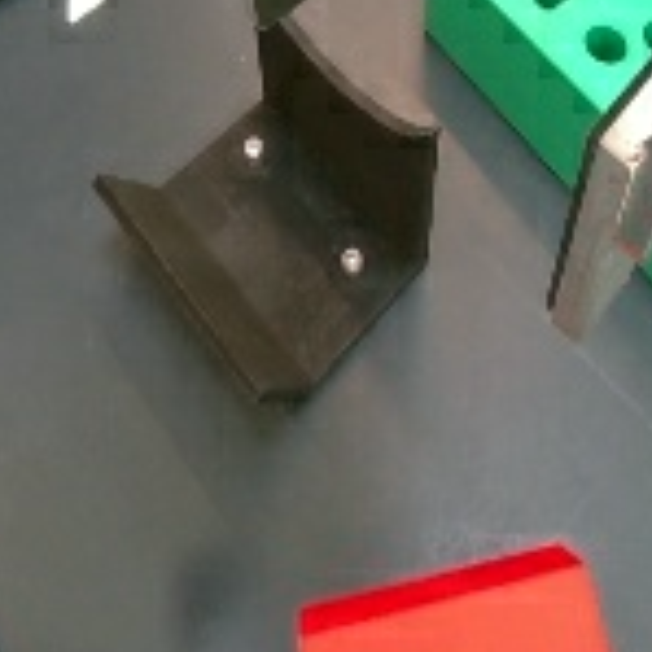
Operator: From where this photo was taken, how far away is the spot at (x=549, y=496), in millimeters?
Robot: 290 mm
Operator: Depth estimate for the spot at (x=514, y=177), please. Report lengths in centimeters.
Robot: 35.7 cm
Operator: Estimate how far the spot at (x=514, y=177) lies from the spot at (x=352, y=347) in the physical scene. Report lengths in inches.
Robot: 4.6 in
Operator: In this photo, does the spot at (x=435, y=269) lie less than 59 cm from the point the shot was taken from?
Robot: Yep
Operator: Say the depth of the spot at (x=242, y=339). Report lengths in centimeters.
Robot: 29.7 cm
